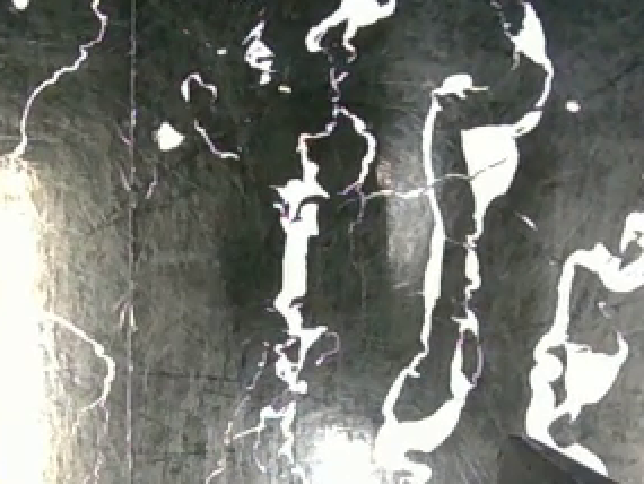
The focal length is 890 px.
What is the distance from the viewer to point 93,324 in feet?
0.76

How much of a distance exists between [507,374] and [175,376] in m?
0.09

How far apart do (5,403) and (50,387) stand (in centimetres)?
1.4

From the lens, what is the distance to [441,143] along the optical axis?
0.739 ft

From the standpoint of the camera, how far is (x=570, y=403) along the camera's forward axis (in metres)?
0.23

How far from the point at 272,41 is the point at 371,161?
0.04 metres

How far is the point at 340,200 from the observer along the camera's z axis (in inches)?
8.92

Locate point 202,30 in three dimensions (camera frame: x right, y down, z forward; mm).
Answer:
(-30, -51, 221)

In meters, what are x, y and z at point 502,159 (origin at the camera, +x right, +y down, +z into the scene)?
(0.044, -0.020, 0.226)

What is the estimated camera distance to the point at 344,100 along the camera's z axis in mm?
223

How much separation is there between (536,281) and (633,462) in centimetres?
5.7

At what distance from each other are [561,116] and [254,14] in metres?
0.08

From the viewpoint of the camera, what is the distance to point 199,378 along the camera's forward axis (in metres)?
0.23

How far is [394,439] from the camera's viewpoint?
235 millimetres

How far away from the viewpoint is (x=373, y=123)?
22.4cm

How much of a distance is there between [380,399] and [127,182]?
0.09m

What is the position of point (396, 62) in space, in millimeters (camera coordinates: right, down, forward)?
(18, -43, 222)

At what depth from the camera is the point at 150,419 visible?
0.23 metres
